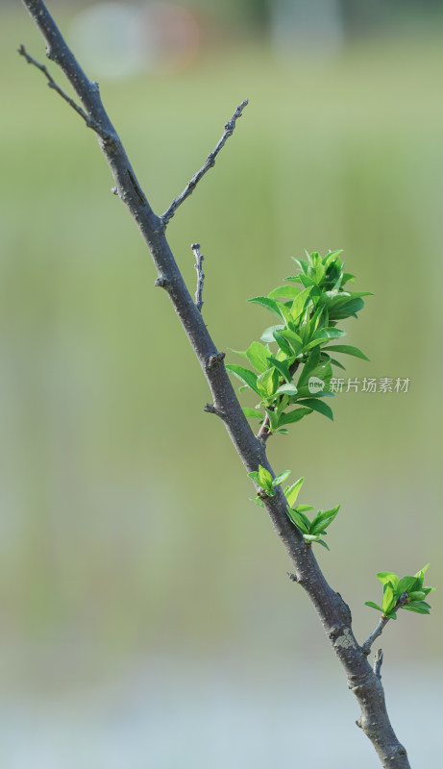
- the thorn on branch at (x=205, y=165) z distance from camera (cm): 53.1
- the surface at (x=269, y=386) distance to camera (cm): 53.0
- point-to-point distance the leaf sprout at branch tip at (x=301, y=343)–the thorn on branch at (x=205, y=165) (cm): 9.1
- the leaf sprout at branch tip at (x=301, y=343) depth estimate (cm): 52.7
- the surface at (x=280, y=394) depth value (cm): 53.0
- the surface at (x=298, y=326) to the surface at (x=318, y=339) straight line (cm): 1.7
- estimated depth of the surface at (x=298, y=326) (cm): 53.3
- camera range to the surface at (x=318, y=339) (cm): 52.0
